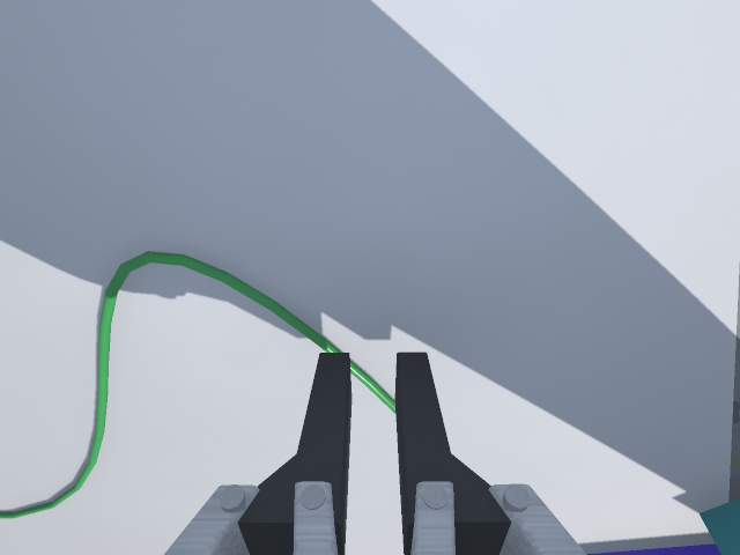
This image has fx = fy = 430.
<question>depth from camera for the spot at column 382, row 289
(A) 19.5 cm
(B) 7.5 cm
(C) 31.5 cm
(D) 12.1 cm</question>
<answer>D</answer>
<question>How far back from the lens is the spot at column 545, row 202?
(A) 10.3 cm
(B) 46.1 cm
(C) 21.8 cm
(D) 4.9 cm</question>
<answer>A</answer>
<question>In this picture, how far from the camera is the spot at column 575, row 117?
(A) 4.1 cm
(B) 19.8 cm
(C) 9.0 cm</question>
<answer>C</answer>
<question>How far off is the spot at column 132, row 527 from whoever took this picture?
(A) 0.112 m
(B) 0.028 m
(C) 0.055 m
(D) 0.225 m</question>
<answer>D</answer>
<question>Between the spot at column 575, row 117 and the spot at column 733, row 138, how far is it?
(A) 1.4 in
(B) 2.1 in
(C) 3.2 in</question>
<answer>A</answer>
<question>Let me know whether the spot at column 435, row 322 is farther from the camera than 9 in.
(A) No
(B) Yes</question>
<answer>A</answer>
